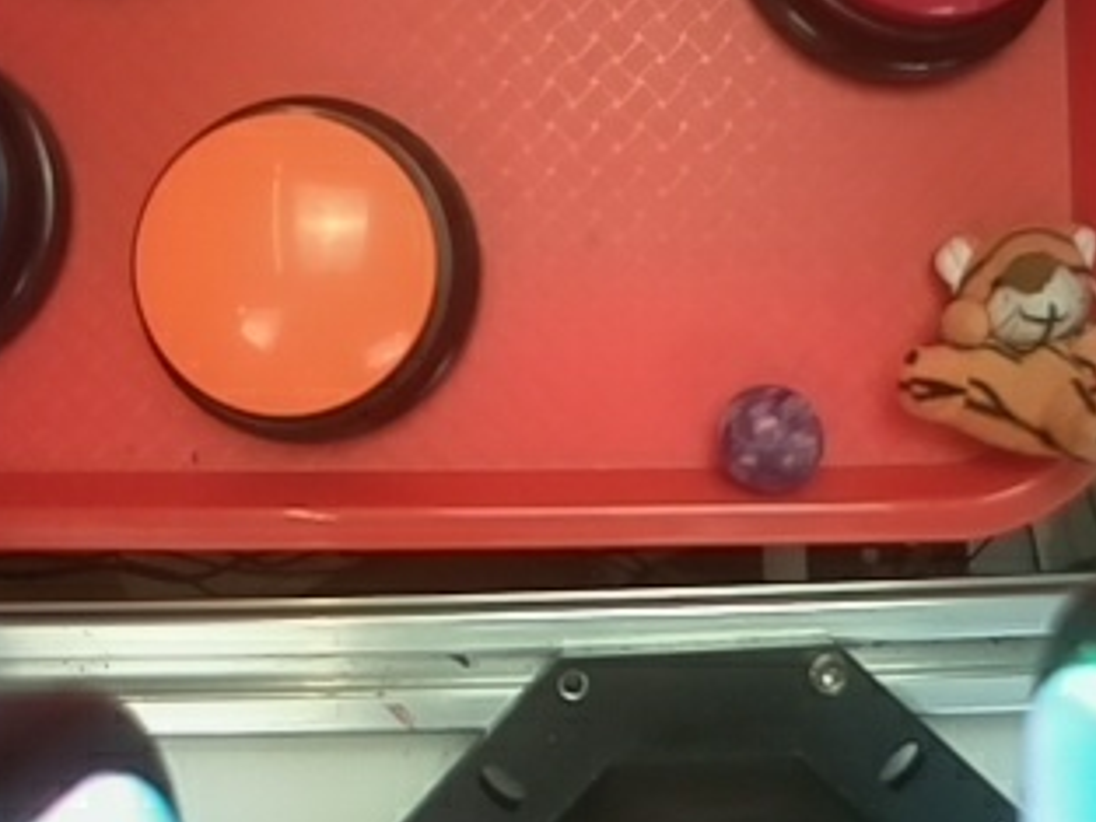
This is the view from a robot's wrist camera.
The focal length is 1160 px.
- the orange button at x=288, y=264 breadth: 79 mm.
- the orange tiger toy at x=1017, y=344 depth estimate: 284 mm.
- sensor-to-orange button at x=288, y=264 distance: 273 mm.
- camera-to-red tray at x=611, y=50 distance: 308 mm.
